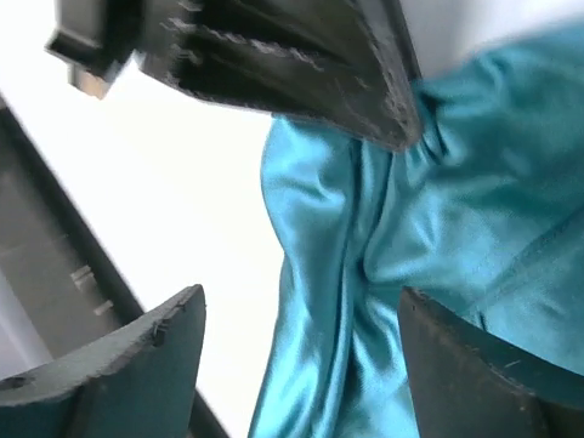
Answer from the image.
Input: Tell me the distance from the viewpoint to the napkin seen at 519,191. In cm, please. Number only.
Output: 15.1
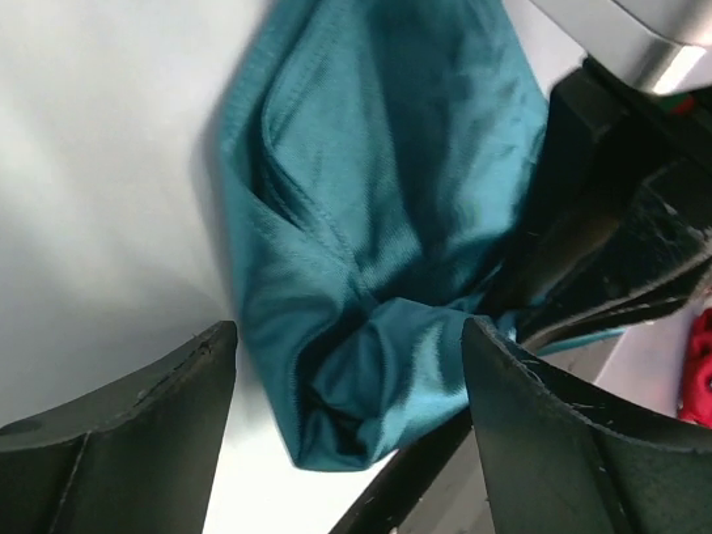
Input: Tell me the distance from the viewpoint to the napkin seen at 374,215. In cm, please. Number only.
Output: 18.9
